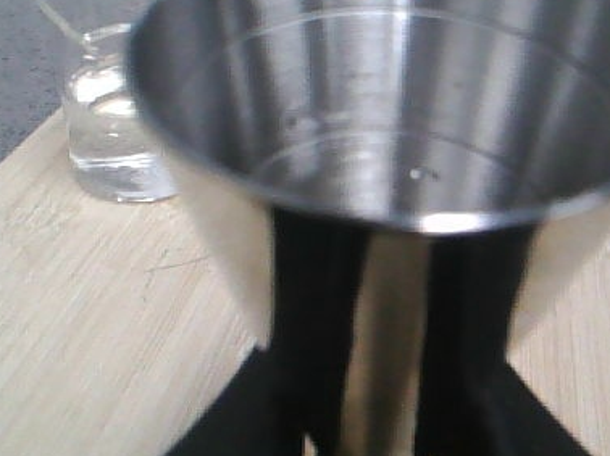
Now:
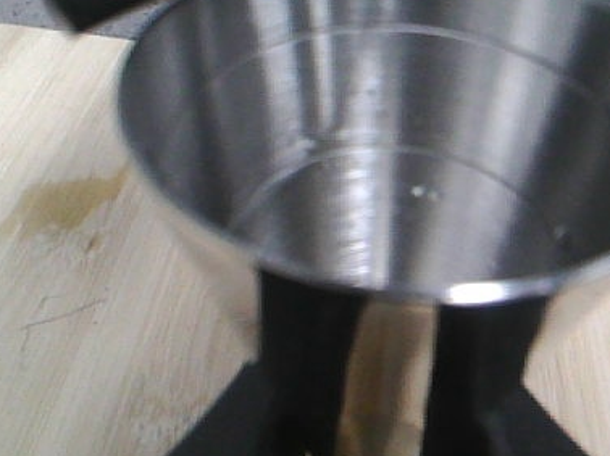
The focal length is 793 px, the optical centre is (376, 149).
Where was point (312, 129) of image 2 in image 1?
moved
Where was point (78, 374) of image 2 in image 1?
[192, 308]
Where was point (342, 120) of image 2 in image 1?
moved
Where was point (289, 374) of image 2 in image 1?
on the gripper
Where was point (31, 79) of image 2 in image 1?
hidden
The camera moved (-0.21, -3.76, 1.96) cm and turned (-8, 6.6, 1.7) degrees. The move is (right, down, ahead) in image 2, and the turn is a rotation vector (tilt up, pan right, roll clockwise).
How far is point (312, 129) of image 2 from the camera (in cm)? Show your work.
In image 1: it moved, so can't triangulate
Depth ≈ 9.1 cm
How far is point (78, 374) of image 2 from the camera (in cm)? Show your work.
In image 1: (192, 308)
Lens distortion: small
Corrected for the turn = (192, 308) rotated by (8, -6.6, -1.7) degrees = (100, 205)
Shift in y = 205 - 374 = -169 px
Pixels from centre = 205 - 149 = 56 px
Depth = (focal length × move down - pixels from centre × move ahead) / shift = (793 × (-3.76) - 56 × 1.96) / (-169) = (-2981.68 - 109.76) / (-169) = -3091.44 / (-169) = 18.3 cm
